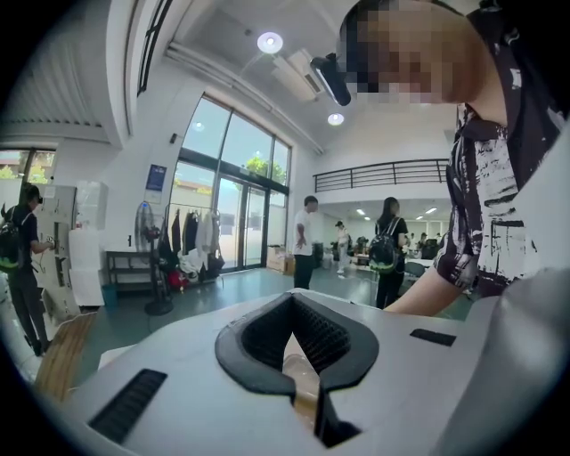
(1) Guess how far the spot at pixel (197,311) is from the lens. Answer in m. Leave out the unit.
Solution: 1.52
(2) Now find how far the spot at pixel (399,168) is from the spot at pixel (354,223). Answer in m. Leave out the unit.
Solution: 4.91
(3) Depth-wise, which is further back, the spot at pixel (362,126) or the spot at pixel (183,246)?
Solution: spot at pixel (362,126)
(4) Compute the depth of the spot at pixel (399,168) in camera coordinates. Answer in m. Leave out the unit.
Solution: 3.61
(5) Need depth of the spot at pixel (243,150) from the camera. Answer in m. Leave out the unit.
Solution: 3.46
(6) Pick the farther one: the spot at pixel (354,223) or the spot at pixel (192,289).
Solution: spot at pixel (354,223)
